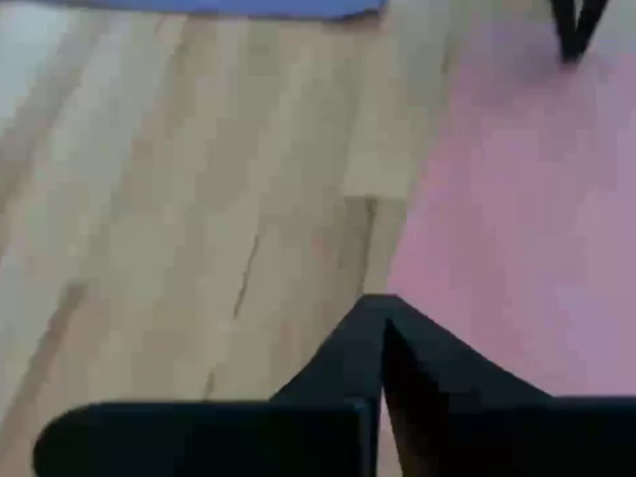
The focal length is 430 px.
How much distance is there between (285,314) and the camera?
203mm

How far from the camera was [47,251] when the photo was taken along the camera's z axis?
0.24 m

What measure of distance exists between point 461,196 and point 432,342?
0.15 metres

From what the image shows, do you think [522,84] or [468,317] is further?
[522,84]

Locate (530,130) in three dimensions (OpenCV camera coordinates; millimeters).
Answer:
(114, -58, 223)

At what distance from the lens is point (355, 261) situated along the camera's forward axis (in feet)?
0.68

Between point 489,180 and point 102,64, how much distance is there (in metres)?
0.26

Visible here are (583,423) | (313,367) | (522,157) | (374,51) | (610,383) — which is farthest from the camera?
(374,51)

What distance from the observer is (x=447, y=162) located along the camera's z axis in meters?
0.22

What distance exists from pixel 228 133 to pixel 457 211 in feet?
0.45

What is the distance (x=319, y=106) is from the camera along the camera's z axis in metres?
0.25

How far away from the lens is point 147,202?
0.793 feet

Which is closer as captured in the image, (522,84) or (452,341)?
(452,341)

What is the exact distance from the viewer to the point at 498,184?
21.2 centimetres

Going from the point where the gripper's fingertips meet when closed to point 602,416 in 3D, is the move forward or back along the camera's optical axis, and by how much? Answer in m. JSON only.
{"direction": "back", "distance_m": 0.075}

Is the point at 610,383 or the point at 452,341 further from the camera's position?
the point at 610,383

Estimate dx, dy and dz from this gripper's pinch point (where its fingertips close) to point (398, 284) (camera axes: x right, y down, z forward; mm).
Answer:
(20, 1, 91)

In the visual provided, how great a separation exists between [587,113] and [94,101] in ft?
0.96

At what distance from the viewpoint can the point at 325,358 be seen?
0.07 meters

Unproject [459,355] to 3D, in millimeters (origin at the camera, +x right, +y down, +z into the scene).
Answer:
(24, 20, 71)

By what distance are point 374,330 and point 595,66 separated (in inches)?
9.46

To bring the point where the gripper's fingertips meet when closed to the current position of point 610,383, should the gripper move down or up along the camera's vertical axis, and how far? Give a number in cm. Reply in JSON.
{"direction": "down", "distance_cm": 4.0}

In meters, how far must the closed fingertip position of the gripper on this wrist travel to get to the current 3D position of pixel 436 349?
0.04

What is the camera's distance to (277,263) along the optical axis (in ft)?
0.70

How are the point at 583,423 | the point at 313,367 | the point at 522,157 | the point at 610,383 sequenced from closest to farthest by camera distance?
the point at 583,423 < the point at 313,367 < the point at 610,383 < the point at 522,157

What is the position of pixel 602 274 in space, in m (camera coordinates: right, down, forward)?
(0.129, 0.017, 0.186)

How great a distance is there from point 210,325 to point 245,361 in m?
0.03
